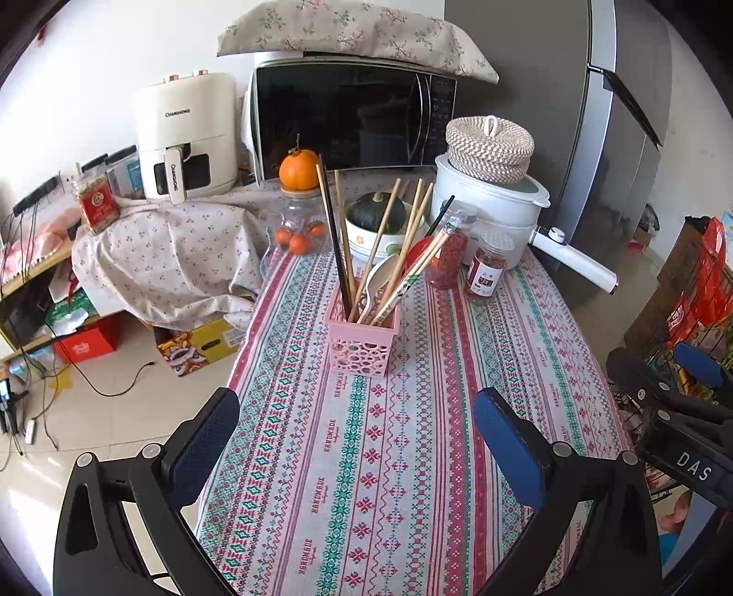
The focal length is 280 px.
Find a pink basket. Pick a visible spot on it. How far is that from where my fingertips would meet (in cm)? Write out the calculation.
Where the fingertips would meet: pixel (357, 382), depth ≈ 13.1 cm
Pink basket: pixel (360, 348), depth ≈ 31.1 cm
Forward = object depth - fingertip depth = 31.1 - 13.1 = 18.0 cm
Right of the fingertips ≈ 0.2 cm
Down from the fingertips ≈ 0.9 cm
Distance = √(forward² + right² + down²) = √(18.0² + 0.2² + 0.9²) = 18.0 cm
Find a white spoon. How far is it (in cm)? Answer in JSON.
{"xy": [378, 278], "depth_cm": 30.5}
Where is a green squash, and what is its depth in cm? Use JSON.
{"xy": [367, 210], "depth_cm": 47.2}
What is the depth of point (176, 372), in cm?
63.5
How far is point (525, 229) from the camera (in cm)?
43.6
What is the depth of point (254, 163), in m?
0.487
